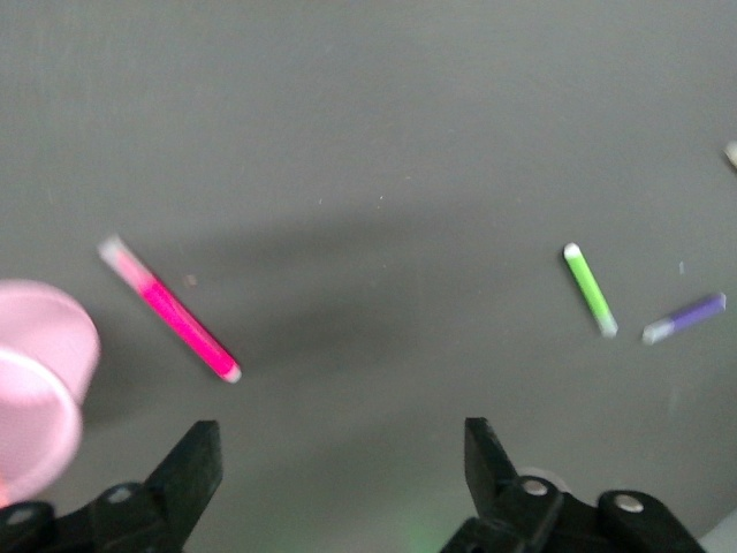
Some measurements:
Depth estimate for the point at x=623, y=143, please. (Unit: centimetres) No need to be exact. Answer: Roughly 44 centimetres.
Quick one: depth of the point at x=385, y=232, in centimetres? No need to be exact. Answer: The camera is 37 centimetres from the point at x=385, y=232.
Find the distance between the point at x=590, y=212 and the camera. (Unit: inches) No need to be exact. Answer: It's roughly 18 inches from the lens.
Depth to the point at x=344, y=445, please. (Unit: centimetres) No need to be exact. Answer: Maybe 42 centimetres.
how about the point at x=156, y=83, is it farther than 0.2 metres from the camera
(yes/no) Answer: Yes.
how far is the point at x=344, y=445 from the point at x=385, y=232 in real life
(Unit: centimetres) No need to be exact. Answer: 20 centimetres or so.
